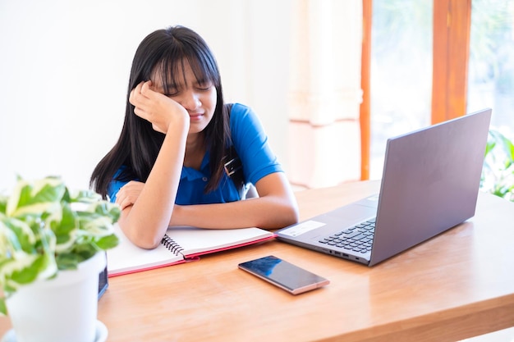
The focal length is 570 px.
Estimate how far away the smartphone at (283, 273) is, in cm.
101.6
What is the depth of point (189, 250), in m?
1.179
